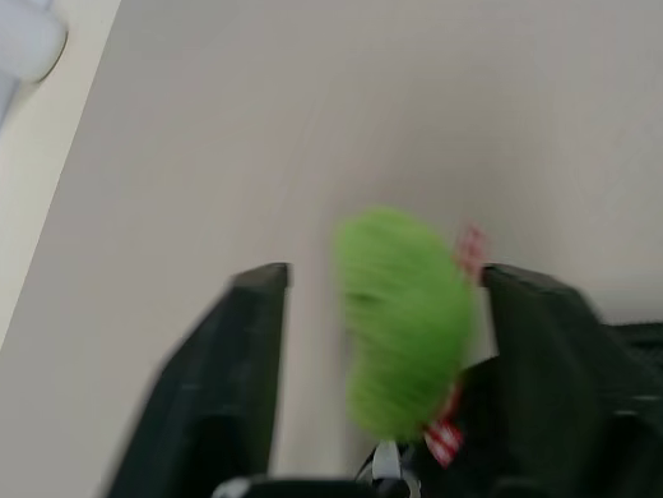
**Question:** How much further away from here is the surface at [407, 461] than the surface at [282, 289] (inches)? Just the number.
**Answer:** 1.0

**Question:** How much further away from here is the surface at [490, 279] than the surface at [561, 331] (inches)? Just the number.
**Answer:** 1.1

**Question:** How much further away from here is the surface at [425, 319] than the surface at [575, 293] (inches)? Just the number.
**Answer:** 1.2

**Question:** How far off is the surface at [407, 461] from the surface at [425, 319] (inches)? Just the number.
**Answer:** 1.4

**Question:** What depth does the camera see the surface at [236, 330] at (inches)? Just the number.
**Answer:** 2.9

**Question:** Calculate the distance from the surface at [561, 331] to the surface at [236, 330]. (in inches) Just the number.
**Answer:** 1.9

